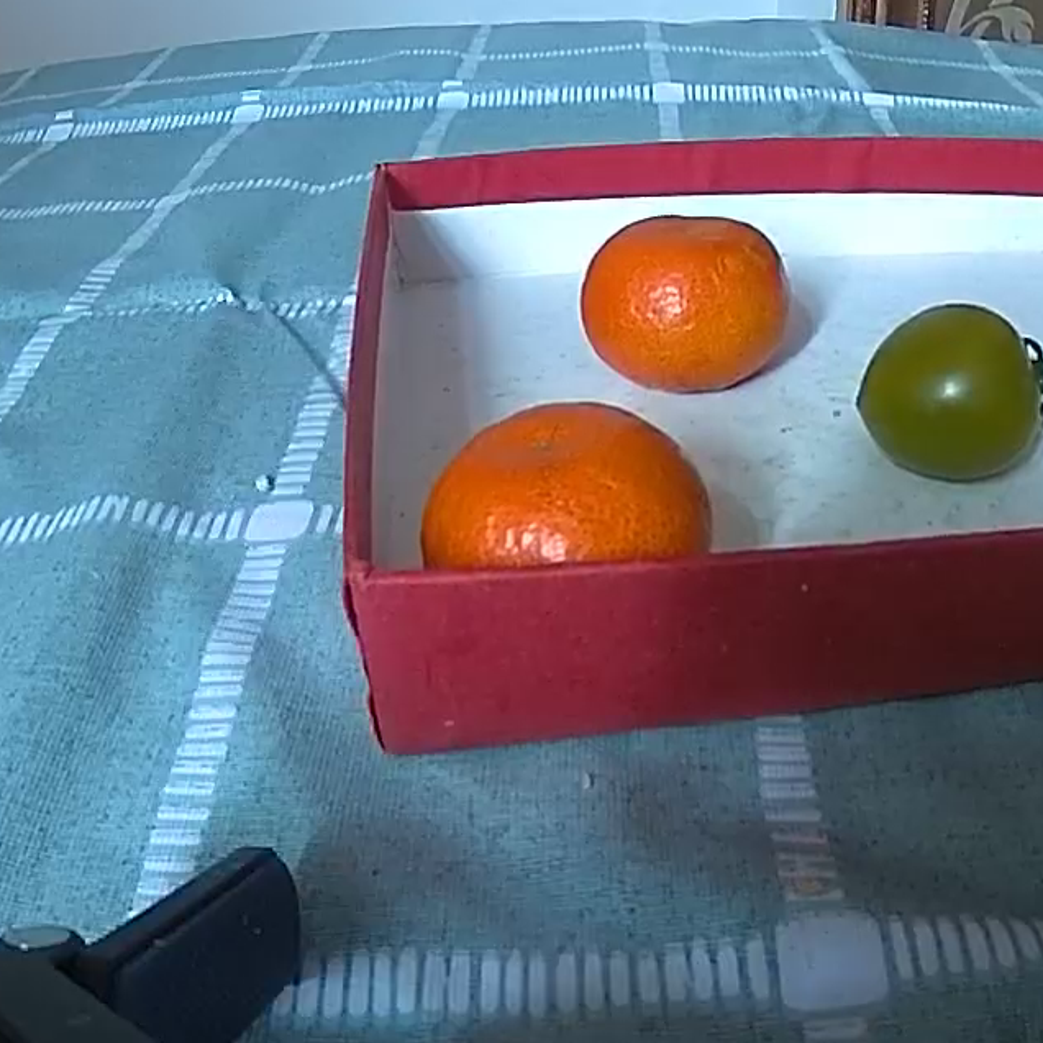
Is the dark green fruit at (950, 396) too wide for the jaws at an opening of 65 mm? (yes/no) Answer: no
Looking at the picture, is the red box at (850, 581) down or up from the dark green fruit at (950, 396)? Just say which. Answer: down
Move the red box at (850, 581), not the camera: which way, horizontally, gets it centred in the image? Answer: left
